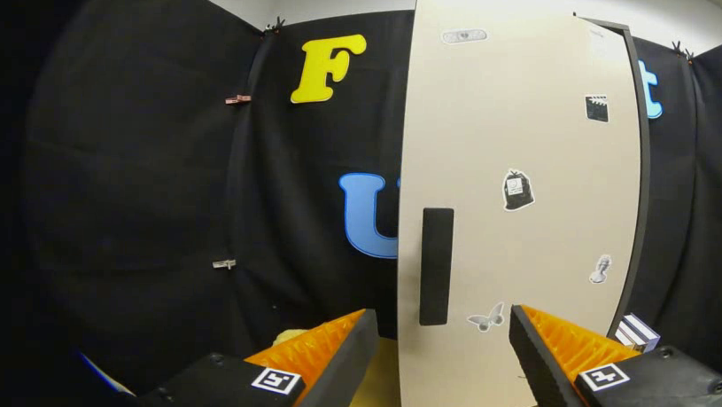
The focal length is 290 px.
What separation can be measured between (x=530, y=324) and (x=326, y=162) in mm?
864

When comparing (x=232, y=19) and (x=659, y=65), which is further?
(x=232, y=19)

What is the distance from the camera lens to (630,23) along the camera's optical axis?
20.41 inches

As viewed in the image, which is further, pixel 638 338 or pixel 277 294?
pixel 277 294

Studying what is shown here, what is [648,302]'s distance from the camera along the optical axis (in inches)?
23.57

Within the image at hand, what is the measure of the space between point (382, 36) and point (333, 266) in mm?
882

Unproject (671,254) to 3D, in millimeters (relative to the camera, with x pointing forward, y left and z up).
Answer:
(553, -1045, -242)

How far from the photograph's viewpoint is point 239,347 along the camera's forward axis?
3.069 feet

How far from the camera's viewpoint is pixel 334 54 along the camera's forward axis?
89.4 cm

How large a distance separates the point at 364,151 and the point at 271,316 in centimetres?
77.8

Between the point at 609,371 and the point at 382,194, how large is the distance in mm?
820

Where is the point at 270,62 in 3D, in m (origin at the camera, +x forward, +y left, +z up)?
(0.989, 0.399, 0.610)

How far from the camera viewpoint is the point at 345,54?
0.88 meters

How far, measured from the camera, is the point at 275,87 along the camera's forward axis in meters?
0.98

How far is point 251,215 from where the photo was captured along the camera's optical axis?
1.00 metres

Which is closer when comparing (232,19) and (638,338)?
(638,338)

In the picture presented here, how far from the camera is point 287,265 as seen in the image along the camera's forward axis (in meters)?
1.00

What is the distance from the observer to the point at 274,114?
979 millimetres

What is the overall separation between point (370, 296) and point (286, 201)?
0.44 meters

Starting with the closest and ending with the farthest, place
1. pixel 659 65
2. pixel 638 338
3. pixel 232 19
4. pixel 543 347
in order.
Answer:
pixel 543 347 → pixel 638 338 → pixel 659 65 → pixel 232 19

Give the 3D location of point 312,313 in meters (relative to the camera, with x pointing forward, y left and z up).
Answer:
(0.995, 0.202, -0.455)

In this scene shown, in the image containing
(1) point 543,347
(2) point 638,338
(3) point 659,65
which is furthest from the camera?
(3) point 659,65

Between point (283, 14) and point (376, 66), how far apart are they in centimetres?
65.2
